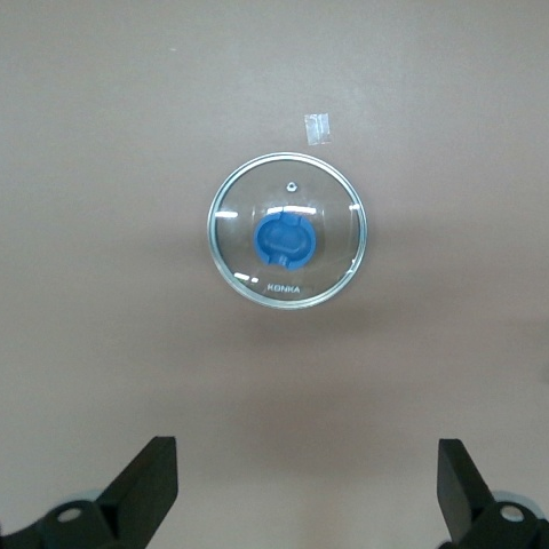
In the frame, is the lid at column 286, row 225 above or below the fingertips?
above
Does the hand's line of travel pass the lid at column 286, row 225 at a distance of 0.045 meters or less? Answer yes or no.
no
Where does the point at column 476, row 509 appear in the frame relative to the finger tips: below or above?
below
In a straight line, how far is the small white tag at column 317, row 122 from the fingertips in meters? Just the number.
0.361
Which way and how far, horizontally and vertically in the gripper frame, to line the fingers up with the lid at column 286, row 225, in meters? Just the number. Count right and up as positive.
(-0.044, 0.092)
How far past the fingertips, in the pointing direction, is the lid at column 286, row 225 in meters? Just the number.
0.312
